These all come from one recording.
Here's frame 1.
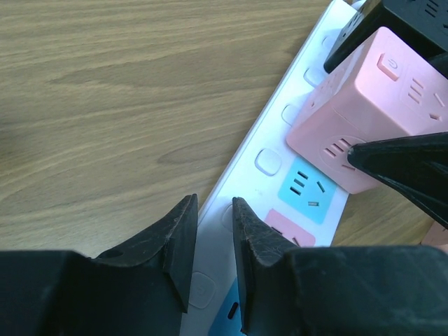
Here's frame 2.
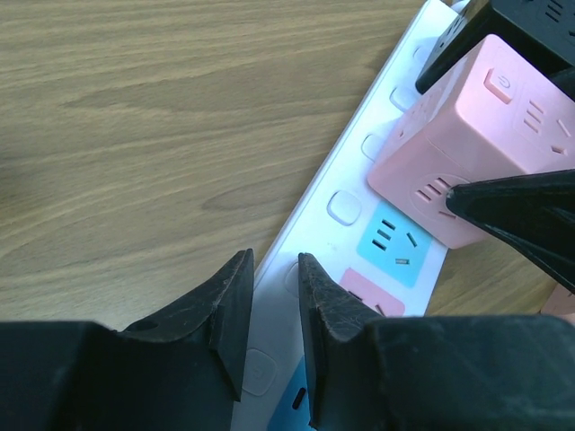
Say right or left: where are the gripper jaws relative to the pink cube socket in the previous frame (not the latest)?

left

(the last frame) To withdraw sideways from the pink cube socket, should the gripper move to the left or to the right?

left

